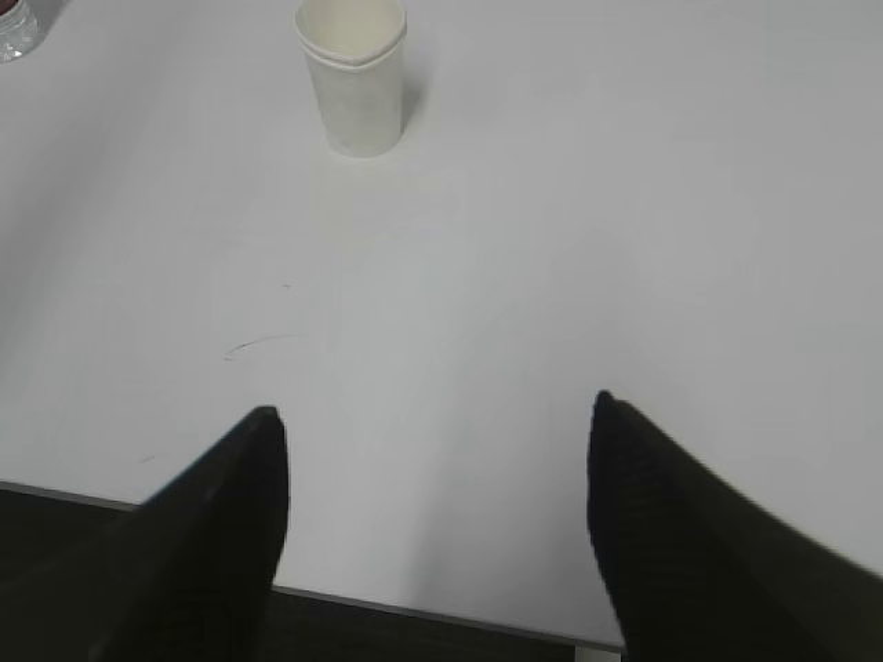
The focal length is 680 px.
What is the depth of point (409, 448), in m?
0.349
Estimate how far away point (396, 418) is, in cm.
35.8
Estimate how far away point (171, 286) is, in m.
0.405
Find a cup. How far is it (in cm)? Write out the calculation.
Pixel: (352, 76)
Endpoints: (311, 79), (403, 79)
Size in pixels = 403 - 311 = 92 px
Real size ≈ 5.9 cm
Depth = focal length × real size / size in pixels = 680 × 5.9 / 92 = 43.6 cm
